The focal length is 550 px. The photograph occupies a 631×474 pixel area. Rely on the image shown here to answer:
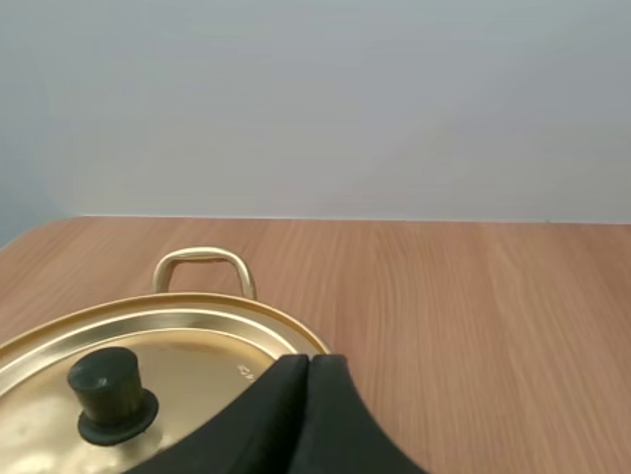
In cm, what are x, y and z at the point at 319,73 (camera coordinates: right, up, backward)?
(0.4, 13.3, -44.7)

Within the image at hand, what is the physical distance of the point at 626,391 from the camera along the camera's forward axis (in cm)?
29.4

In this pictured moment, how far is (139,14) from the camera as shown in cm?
44.5

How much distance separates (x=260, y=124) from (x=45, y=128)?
0.635 feet

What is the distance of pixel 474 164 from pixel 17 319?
37.1 cm

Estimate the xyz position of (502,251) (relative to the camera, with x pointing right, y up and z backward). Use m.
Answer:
(0.155, -0.012, -0.439)

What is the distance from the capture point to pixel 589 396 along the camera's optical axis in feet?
0.965

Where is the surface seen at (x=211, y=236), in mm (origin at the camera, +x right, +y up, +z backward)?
(-91, 1, -493)

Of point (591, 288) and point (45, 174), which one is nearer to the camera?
point (591, 288)

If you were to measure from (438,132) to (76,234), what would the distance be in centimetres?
33.3

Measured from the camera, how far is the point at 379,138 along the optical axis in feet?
1.529

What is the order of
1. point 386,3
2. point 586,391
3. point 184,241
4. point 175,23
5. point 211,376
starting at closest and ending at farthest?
point 211,376 < point 586,391 < point 386,3 < point 175,23 < point 184,241

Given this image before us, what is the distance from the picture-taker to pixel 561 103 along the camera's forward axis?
1.401 feet

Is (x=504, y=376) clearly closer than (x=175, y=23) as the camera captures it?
Yes

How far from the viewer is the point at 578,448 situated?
265 millimetres

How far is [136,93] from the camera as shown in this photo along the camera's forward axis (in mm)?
478

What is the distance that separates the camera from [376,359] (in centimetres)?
33.6

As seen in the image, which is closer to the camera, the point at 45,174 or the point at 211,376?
the point at 211,376

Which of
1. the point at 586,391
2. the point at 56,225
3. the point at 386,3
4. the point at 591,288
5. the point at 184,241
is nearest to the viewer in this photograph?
the point at 586,391

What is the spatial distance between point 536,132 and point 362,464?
0.430 m

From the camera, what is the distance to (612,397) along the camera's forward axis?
292 millimetres

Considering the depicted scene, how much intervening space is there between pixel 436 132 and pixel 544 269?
0.145 meters

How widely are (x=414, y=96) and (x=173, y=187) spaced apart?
0.235 meters
